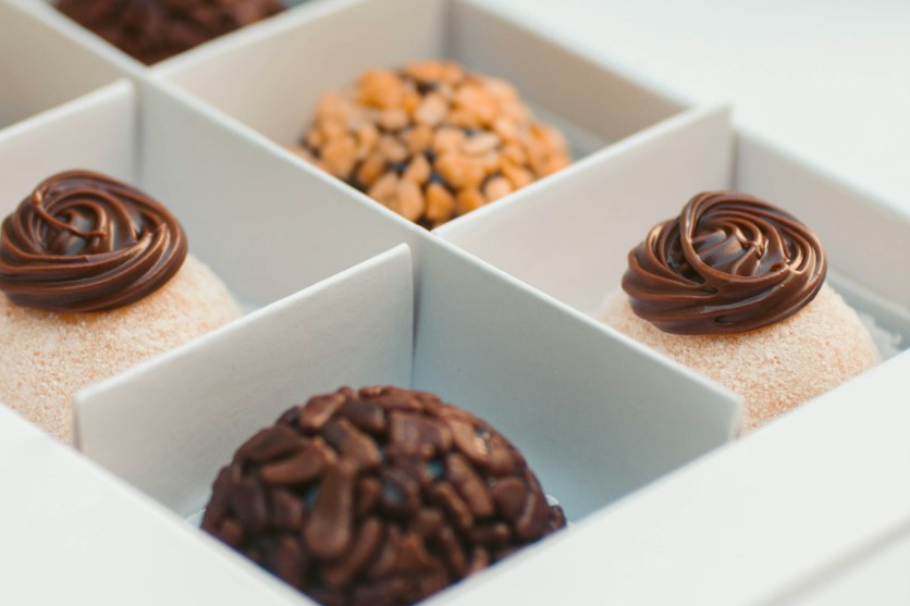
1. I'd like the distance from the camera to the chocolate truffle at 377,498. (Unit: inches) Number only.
9.6
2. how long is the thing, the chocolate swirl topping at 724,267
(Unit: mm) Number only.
17
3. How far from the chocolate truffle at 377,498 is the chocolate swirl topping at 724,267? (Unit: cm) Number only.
4.2
